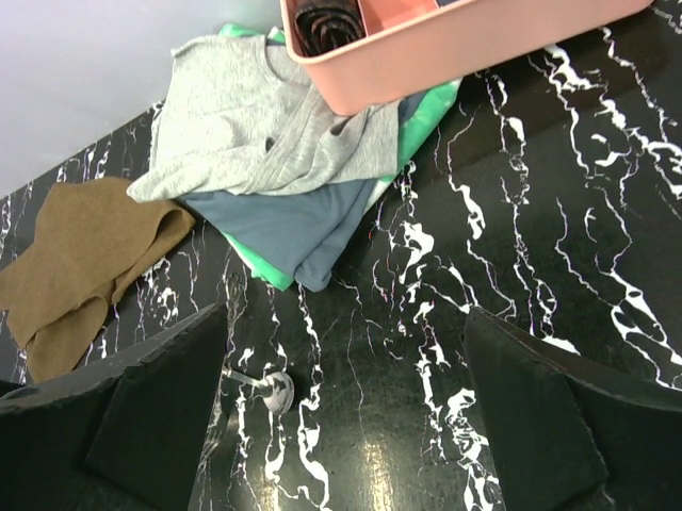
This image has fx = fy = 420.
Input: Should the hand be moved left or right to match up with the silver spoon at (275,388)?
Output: left
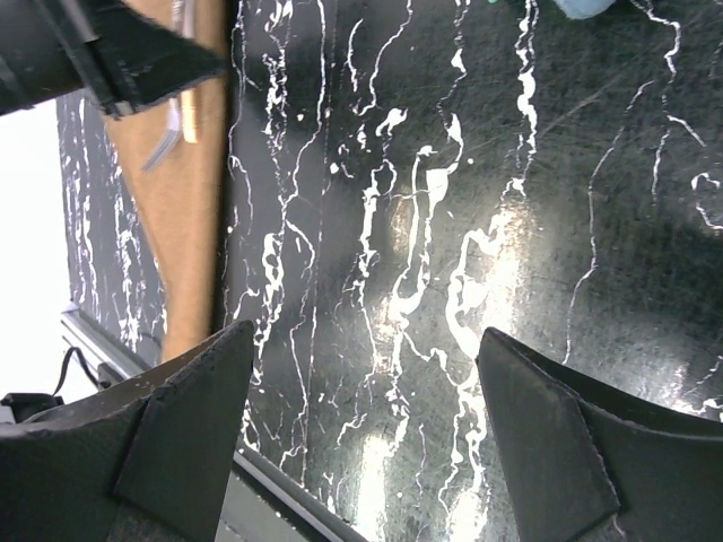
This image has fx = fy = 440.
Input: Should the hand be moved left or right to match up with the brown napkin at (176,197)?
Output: left
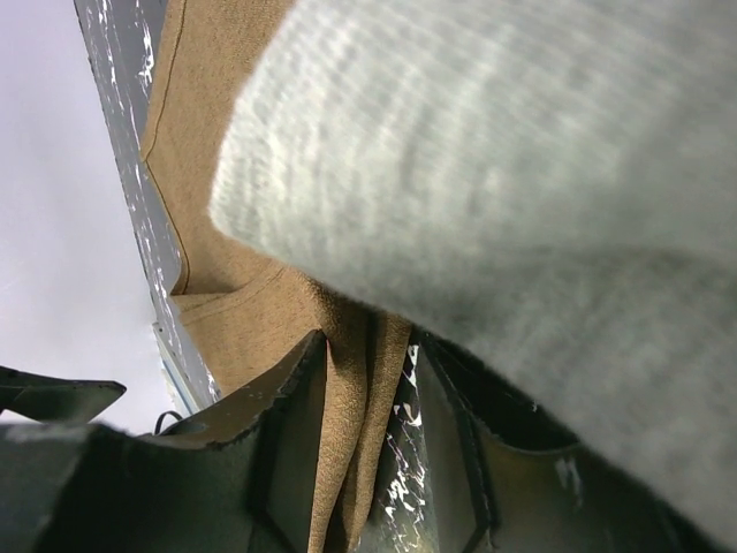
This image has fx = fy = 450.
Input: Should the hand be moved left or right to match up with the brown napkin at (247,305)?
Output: left
